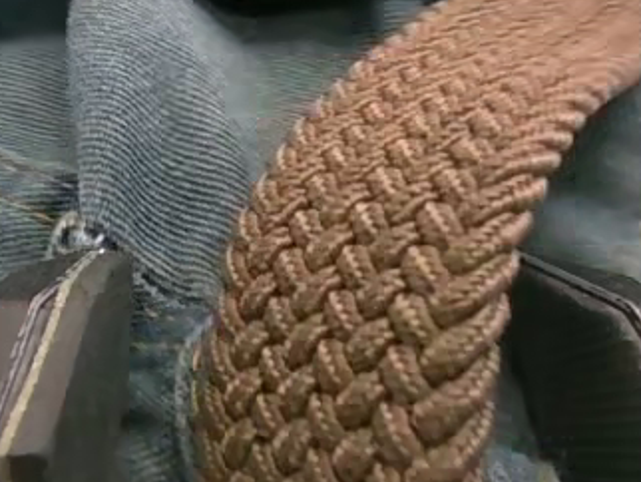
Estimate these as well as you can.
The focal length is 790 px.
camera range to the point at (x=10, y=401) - 6 cm.
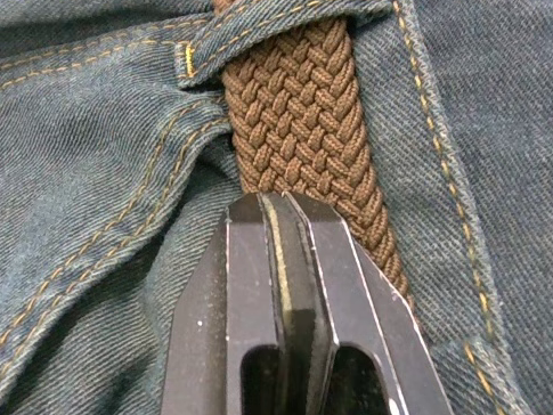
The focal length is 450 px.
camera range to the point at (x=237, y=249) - 7 cm.
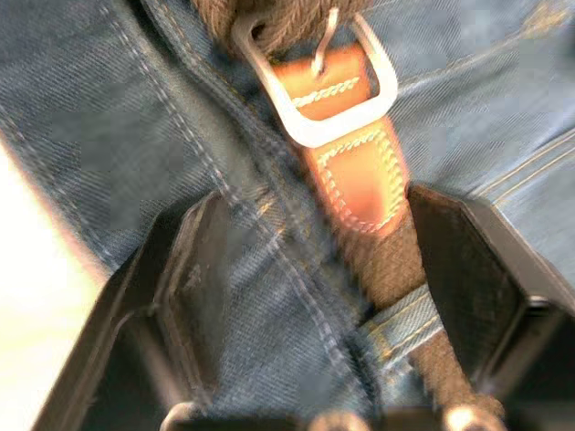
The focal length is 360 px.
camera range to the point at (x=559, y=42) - 18 cm.
